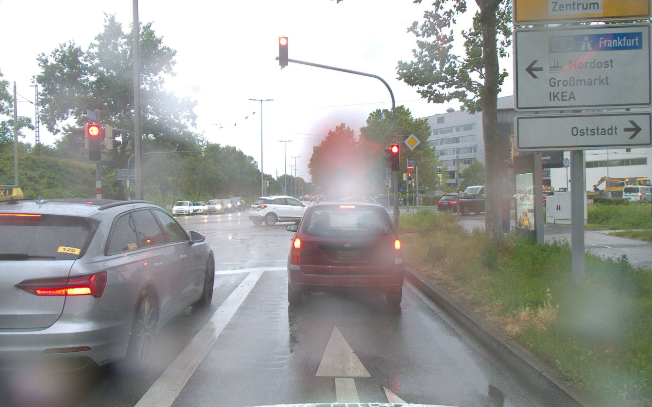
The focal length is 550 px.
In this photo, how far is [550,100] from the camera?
7.96 metres

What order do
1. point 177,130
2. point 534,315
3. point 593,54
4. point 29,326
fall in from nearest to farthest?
point 29,326
point 534,315
point 593,54
point 177,130

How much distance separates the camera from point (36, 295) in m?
3.96

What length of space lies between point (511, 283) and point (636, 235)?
35.0ft

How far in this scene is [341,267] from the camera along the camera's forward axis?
727 cm

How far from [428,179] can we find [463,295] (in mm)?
1725

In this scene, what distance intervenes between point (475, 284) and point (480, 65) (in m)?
3.12

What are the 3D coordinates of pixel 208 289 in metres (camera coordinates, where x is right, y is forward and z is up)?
(-1.71, 7.64, -1.19)

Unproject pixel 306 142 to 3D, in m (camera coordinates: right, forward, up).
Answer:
(-0.32, 7.29, 0.74)

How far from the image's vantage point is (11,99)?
1827 inches

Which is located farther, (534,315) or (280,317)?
(280,317)

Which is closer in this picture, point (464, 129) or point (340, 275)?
point (340, 275)

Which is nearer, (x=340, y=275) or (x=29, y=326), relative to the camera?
(x=29, y=326)

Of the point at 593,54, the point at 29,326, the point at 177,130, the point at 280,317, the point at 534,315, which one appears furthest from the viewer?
the point at 177,130

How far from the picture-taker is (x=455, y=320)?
321 inches

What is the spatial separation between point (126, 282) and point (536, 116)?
6.03m

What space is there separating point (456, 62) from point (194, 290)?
16.0ft

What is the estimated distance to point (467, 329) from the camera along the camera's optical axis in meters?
8.14

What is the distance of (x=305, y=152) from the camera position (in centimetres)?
749

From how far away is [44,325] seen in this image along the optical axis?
12.7ft

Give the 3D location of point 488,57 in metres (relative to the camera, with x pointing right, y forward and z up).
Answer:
(2.33, 8.12, 2.01)

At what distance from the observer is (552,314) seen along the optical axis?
20.3 ft

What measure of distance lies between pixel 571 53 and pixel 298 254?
480cm
